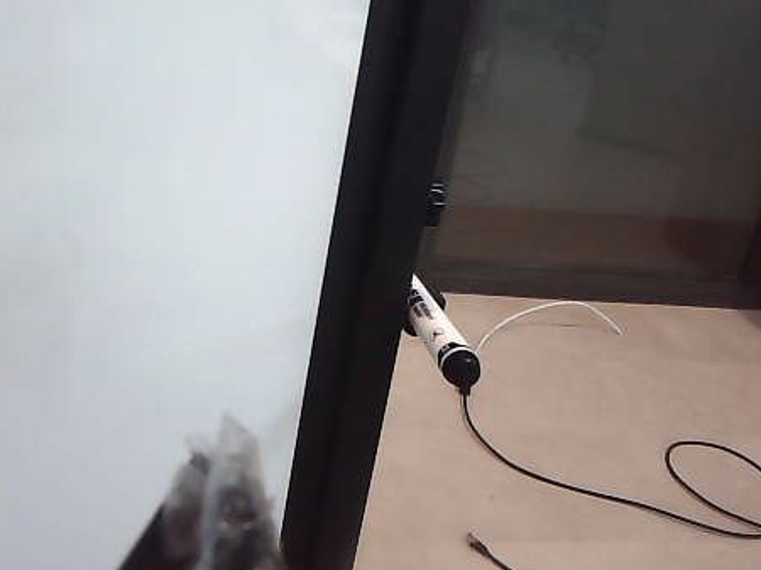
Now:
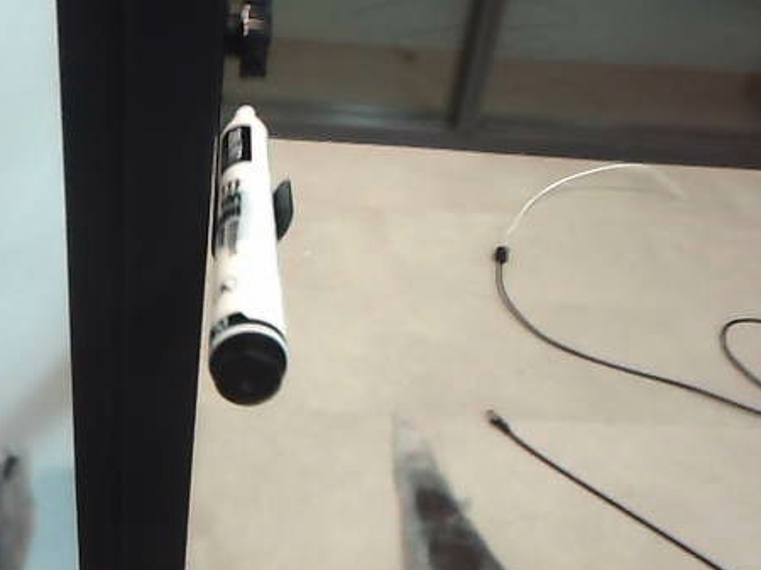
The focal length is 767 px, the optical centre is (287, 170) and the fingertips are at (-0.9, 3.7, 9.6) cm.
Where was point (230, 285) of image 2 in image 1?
[440, 332]
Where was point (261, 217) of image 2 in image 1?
[434, 303]
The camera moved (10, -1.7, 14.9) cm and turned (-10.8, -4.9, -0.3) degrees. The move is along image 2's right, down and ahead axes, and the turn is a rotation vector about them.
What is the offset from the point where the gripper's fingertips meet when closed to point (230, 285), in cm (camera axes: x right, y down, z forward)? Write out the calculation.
Match in image 1: (440, 332)
Lens distortion: small
Without the rotation = (440, 332) rotated by (10.8, 4.9, 0.3) degrees = (505, 188)
Disparity in x = 505 - 230 = 275 px
Pixels from centre = 505 - 287 = 218 px
Depth = (focal length * move right - pixels from centre * move ahead) / disparity = (767 * 10 - 218 * 14.9) / 275 = (7670 - 3248.2) / 275 = 4421.8 / 275 = 16.1 cm
Right of the camera = (x - centre x) * depth / focal length = (230 - 287) * 16.1 / 767 = -1.2 cm
Down from the camera = (y - centre y) * depth / focal length = (285 - 170) * 16.1 / 767 = 2.4 cm
From the fingertips = (right, down, depth) - fingertips = (-1.2, 2.4, 16.1) - (-0.9, 3.7, 9.6) = (-0.3, -1.3, 6.5) cm
Between the fingers? no
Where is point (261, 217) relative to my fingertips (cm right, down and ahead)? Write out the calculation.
Match in image 1: (434, 303)
Lens distortion: small
Without the rotation = (434, 303) rotated by (10.8, 4.9, 0.3) degrees = (500, 159)
Disparity in x = 500 - 261 = 239 px
Pixels from centre = 500 - 287 = 213 px
Depth = (focal length * move right - pixels from centre * move ahead) / disparity = (767 * 10 - 213 * 14.9) / 239 = (7670 - 3173.7) / 239 = 4496.3 / 239 = 18.8 cm
Right of the camera = (x - centre x) * depth / focal length = (261 - 287) * 18.8 / 767 = -0.6 cm
Down from the camera = (y - centre y) * depth / focal length = (217 - 170) * 18.8 / 767 = 1.2 cm
From the fingertips = (right, down, depth) - fingertips = (-0.6, 1.2, 18.8) - (-0.9, 3.7, 9.6) = (0.3, -2.5, 9.2) cm
Between the fingers? no
